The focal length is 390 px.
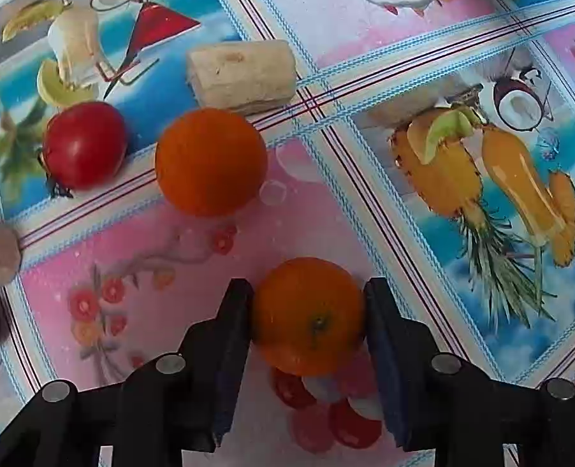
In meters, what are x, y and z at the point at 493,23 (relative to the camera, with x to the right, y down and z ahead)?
(0.114, -0.113, 0.172)

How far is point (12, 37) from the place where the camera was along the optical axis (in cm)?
14.5

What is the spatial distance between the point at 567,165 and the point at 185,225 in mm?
178

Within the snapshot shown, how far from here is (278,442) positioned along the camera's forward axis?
12.3cm

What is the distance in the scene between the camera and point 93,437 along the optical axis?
0.234ft

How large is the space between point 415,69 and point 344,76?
35mm

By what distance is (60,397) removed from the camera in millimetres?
70

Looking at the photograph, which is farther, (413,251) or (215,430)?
(413,251)

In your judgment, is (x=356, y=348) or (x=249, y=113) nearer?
(x=356, y=348)

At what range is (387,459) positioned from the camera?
0.122 m

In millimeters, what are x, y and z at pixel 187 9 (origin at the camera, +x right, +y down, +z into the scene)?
(-48, -102, 155)

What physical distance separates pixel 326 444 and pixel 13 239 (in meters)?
0.135

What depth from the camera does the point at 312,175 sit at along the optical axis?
144 millimetres

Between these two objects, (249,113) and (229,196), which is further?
(249,113)

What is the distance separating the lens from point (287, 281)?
0.110 m

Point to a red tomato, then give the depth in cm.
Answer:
(86, 145), 11.4 cm

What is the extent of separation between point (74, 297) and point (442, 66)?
0.184 m

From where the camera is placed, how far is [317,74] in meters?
0.154
